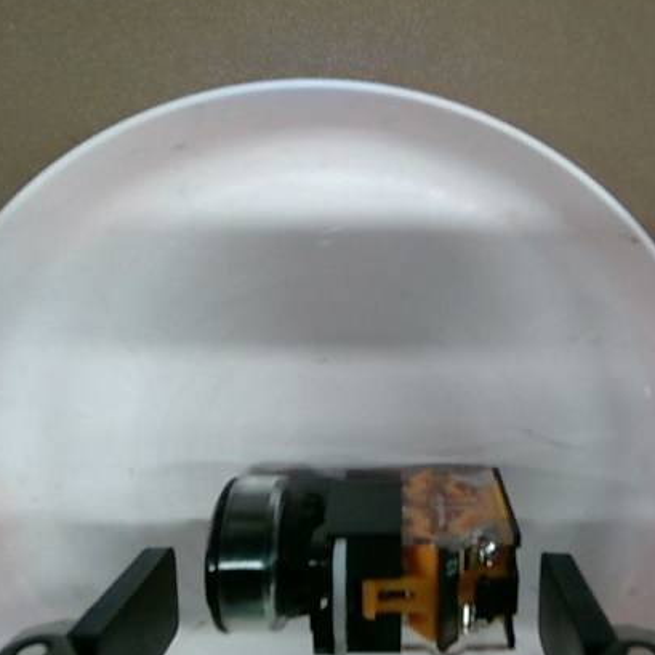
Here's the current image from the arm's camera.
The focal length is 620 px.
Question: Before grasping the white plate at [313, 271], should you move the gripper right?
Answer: no

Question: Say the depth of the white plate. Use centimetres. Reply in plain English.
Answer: The camera's distance to the white plate comes out to 15.1 centimetres.

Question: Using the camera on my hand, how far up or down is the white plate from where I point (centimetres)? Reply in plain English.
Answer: In the wrist view, the vertical jog that puts the tool tip in line with the white plate is 7.8 centimetres up.

